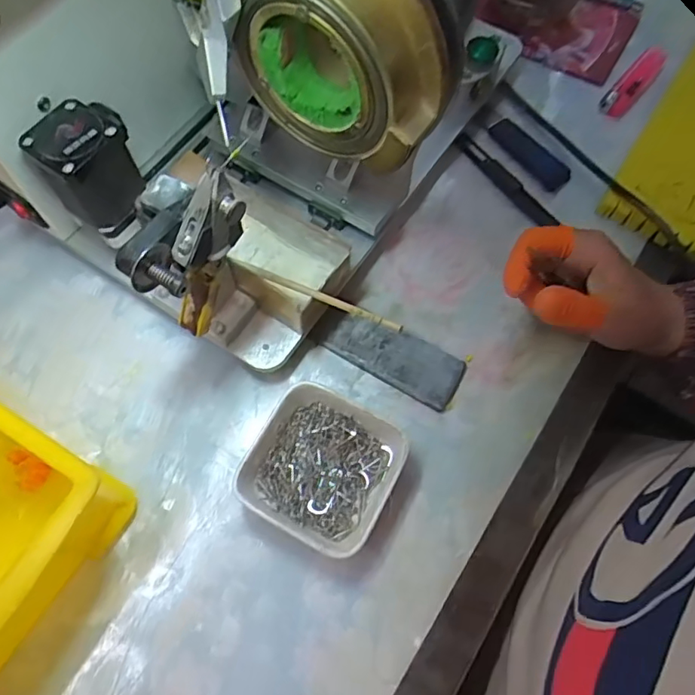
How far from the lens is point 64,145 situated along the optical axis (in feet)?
0.977

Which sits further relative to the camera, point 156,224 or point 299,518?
point 299,518

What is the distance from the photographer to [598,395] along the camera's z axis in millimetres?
353

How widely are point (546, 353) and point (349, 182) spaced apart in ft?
0.554

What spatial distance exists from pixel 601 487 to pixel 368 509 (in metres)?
0.152

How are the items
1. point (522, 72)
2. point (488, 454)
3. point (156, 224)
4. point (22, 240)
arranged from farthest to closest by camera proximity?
point (522, 72) → point (22, 240) → point (488, 454) → point (156, 224)

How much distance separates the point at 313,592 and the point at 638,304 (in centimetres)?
23.8

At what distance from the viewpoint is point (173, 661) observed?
300 mm

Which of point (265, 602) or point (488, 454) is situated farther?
point (488, 454)

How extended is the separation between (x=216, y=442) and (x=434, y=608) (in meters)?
0.160

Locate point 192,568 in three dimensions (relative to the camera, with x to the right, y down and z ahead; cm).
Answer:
(-8.8, 12.6, 31.8)

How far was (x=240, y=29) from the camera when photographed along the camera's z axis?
0.267 m

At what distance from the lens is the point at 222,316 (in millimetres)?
344

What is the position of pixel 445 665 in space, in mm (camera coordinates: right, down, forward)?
(53, 170, 298)

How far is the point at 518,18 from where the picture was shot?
0.452m

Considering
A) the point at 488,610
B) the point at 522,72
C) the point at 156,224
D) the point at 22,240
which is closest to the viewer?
the point at 156,224

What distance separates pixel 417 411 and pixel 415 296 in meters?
0.083

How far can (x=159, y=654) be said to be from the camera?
0.301m

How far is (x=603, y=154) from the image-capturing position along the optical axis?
42.9cm

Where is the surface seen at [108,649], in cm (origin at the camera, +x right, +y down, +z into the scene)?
(-12.9, 16.3, 30.1)

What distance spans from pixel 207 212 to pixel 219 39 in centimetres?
7.5

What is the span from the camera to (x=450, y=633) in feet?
0.997
